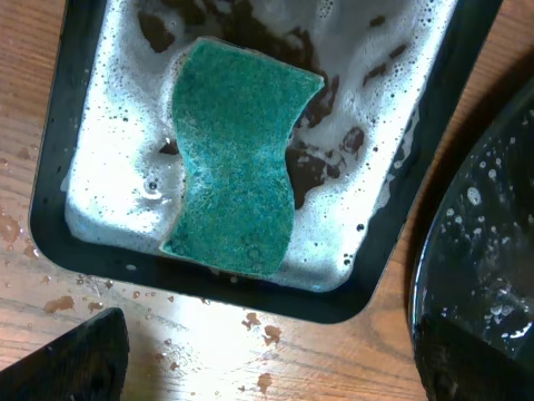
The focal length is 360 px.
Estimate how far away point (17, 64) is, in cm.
18.6
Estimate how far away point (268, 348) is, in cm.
26.1
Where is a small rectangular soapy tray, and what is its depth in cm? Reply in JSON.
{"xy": [329, 306], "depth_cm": 22.5}
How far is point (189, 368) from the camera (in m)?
0.257
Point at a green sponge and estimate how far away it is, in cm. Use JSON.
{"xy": [243, 94], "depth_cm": 18.0}
